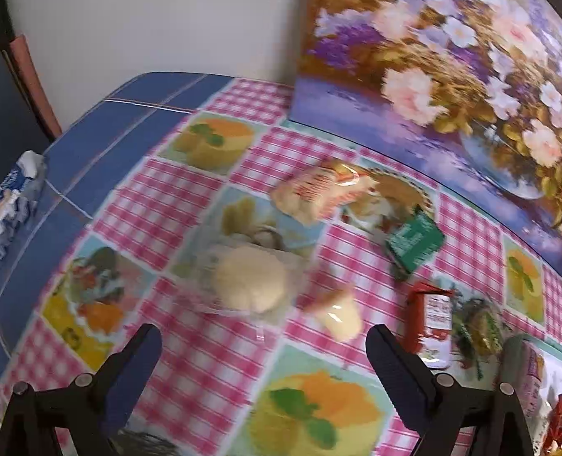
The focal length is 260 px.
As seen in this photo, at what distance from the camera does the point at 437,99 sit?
24.5cm

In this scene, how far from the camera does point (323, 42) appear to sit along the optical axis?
0.263 meters

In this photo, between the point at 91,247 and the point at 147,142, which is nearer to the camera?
the point at 91,247

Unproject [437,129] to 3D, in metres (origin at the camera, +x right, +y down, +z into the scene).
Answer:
(0.202, -0.132, 0.267)

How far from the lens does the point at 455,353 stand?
0.187 meters

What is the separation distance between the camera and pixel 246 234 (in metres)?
0.247

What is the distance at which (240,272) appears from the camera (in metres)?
0.183

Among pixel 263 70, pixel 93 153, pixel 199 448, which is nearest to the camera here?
pixel 199 448

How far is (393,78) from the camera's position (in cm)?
25.6

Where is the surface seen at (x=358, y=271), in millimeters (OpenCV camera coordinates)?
(74, 40, 231)

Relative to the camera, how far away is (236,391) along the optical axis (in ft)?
0.551

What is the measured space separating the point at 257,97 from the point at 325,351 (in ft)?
1.274

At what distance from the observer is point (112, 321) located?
188mm

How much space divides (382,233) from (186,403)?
24.8cm

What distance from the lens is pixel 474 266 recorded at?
9.45 inches

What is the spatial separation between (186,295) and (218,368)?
0.071m

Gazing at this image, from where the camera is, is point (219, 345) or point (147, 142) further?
point (147, 142)

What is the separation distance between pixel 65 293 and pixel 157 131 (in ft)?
0.872

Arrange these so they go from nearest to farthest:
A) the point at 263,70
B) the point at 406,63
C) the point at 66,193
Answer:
the point at 406,63, the point at 66,193, the point at 263,70

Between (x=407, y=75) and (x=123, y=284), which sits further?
(x=407, y=75)

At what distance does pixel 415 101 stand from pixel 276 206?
0.223 metres

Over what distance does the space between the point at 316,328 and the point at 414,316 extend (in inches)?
3.45

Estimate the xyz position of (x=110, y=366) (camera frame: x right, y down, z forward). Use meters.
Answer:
(-0.057, 0.046, 0.063)
